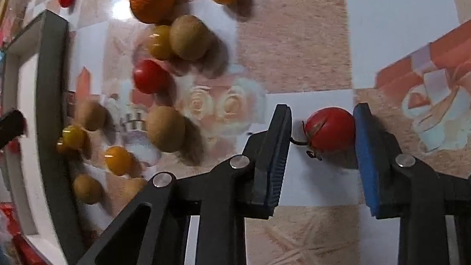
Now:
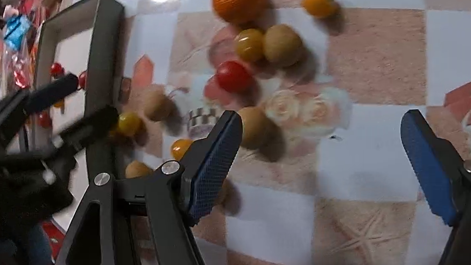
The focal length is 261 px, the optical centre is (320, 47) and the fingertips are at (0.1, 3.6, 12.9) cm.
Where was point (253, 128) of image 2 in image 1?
[162, 129]
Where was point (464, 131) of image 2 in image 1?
[406, 116]
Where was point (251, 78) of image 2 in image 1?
[168, 77]
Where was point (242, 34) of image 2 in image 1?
[155, 32]
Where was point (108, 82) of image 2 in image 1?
[57, 98]
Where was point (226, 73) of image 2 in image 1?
[140, 74]
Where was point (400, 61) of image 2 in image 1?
[317, 41]
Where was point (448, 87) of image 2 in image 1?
[379, 65]
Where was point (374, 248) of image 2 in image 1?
[318, 259]
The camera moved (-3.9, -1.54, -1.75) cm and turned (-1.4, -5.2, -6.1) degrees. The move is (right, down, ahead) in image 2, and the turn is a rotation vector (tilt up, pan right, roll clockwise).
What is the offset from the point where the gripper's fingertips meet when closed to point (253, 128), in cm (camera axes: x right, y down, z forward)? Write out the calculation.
Same point in image 1: (162, 129)
Lens distortion: too large to triangulate
Depth ≈ 14.5 cm
Right of the camera ≈ -3.9 cm
Down from the camera ≈ 4.8 cm
From the fingertips = (right, down, depth) - fingertips = (-3.9, 4.8, 14.5) - (0.1, 3.6, 12.9) = (-4.0, 1.2, 1.6) cm
If I closed now, would that point be between the fingertips? maybe
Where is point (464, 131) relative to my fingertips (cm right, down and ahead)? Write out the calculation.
Same point in image 1: (406, 116)
Lens distortion: too large to triangulate
Depth ≈ 14.1 cm
Right of the camera ≈ 9.1 cm
Down from the camera ≈ 5.3 cm
From the fingertips = (right, down, depth) - fingertips = (9.1, 5.3, 14.1) - (0.1, 3.6, 12.9) = (9.0, 1.7, 1.2) cm
If I closed now, would that point be between the fingertips? no
